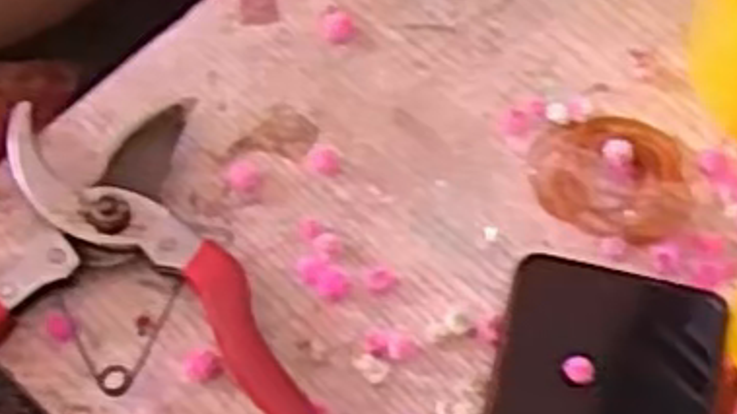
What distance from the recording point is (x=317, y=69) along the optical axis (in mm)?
504

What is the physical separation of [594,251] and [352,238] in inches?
3.46

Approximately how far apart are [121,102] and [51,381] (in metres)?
0.118

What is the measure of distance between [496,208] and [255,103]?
4.05 inches

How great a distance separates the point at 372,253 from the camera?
18.23 inches

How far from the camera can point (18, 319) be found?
0.444m

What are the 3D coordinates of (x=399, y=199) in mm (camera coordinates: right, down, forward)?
(11, -3, 474)

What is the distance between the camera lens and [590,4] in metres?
0.522

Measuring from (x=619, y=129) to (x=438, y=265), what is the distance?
8.9cm

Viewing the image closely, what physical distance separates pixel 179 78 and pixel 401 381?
152 millimetres

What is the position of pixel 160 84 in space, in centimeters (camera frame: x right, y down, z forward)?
(-8.1, -4.8, 49.7)

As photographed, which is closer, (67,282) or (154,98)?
(67,282)

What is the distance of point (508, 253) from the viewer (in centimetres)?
46.3

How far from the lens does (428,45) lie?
50.9 cm

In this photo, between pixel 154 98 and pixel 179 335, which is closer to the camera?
pixel 179 335

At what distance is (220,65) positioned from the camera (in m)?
0.504

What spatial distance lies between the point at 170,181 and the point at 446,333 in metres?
0.118

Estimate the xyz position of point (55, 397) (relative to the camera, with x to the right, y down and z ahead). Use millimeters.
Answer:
(-108, 66, 433)

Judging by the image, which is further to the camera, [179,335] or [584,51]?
[584,51]

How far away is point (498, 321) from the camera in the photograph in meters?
0.449

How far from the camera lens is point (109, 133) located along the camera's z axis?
48.5cm
